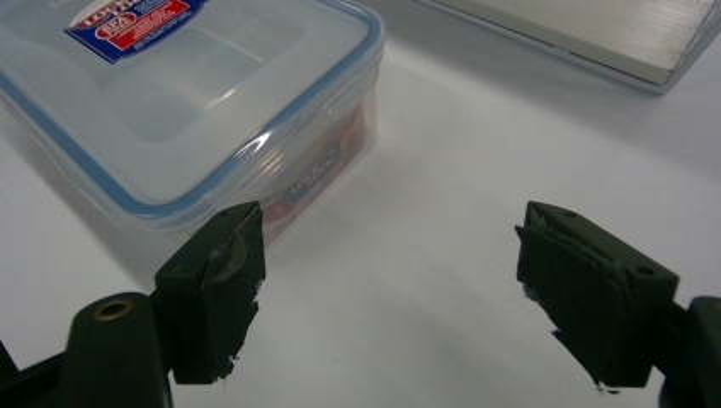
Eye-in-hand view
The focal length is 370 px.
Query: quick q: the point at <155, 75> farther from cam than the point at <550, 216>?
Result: Yes
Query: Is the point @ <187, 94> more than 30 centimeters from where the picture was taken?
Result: No
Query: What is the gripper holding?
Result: The gripper isn't holding anything; its fingers are open with nothing between them.
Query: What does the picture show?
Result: Two dark, worn gripper fingers are open above a white surface, with a clear plastic container with a blue-edged lid at the upper left and part of a silvery flat object at the upper right.
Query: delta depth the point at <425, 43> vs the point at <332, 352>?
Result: 9.0 centimeters
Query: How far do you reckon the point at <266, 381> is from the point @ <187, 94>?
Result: 11.9 centimeters
